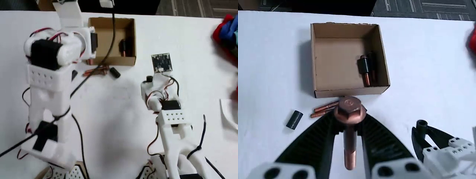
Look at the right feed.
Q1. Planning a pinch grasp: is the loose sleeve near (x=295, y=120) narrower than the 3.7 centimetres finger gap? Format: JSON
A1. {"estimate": true}

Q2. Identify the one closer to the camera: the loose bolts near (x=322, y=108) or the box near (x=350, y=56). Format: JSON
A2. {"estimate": "loose bolts"}

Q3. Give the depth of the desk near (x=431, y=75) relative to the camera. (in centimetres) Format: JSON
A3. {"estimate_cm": 43.5}

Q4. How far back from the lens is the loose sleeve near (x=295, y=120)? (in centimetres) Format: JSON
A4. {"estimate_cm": 32.4}

